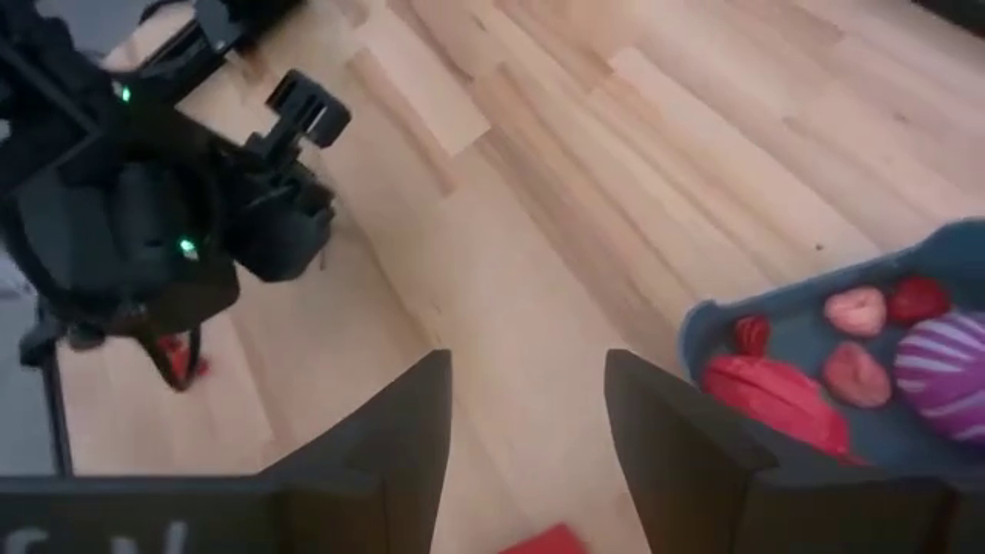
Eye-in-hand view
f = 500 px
[request] Cutting away the image from the top down, is the red toy strawberry located at (918, 300) gone before the blue tupperware? Answer in JSON.
[reply] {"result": "yes"}
[request] Counting pixel columns from the left edge, does the blue tupperware come after the middle column? Answer in JSON.
[reply] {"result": "yes"}
